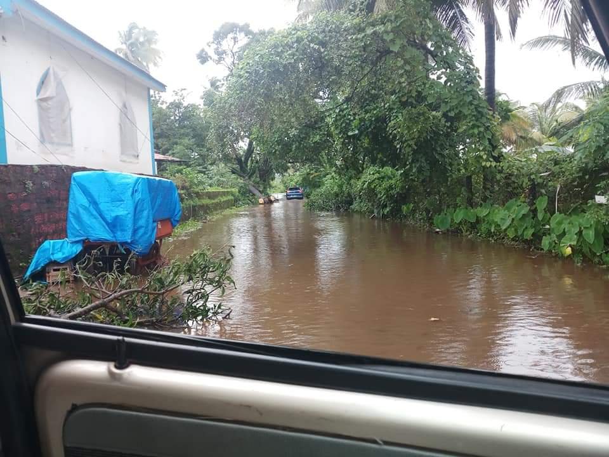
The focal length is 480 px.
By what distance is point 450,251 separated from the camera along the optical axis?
9.98 meters

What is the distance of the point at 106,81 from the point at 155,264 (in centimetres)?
516

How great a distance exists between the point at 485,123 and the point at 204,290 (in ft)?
25.0

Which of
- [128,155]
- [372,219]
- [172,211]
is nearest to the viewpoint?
[172,211]

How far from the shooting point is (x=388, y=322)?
5.30 metres

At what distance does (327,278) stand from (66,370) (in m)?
6.52

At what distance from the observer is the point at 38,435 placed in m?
1.29

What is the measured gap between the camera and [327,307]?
237 inches

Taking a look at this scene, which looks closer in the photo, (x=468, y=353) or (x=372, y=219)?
(x=468, y=353)

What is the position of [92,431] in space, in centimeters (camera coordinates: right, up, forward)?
(-55, -53, 124)

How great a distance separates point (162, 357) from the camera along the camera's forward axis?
1.25 meters

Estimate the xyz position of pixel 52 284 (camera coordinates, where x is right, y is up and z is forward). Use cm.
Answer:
(-270, -60, 513)

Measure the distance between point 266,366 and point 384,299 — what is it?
529 cm

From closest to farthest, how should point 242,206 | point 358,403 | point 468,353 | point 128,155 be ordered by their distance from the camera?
point 358,403 < point 468,353 < point 128,155 < point 242,206

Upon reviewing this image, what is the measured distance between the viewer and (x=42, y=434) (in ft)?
4.24

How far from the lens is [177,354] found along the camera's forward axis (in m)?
1.25

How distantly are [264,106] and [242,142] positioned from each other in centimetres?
1390

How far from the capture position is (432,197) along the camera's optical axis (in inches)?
539

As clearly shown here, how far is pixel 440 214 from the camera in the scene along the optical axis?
13.2 meters

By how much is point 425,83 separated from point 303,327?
7.34 m

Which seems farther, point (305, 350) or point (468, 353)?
point (468, 353)

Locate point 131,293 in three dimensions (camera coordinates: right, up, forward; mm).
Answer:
(-1648, -620, 4562)
